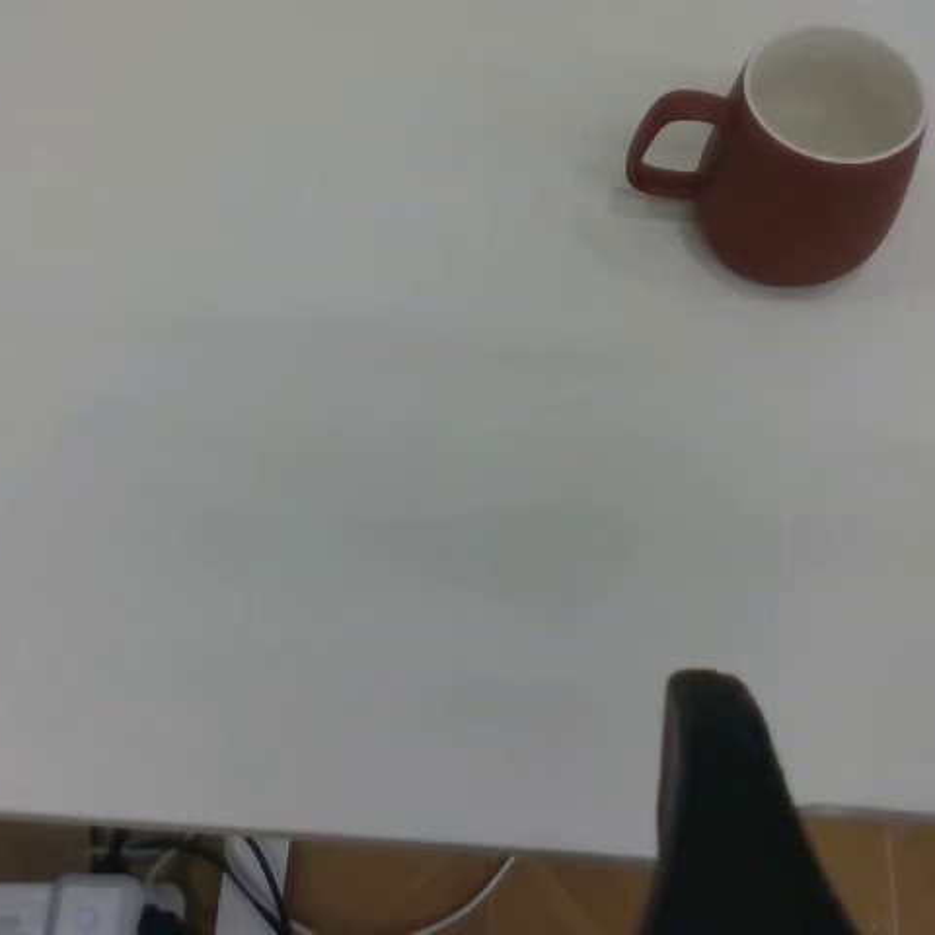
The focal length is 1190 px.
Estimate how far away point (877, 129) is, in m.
0.53
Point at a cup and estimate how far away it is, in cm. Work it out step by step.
Location: (799, 186)
Edges: (731, 89), (889, 225)
Span in pixels = √((889 − 731)² + (225 − 89)²) = 208 px
Real span ≈ 9.3 cm
Distance = focal length × real span ÷ span in pixels = 1190 × 9.3 ÷ 208 = 53.2 cm
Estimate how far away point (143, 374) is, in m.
0.54
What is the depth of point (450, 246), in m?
0.57
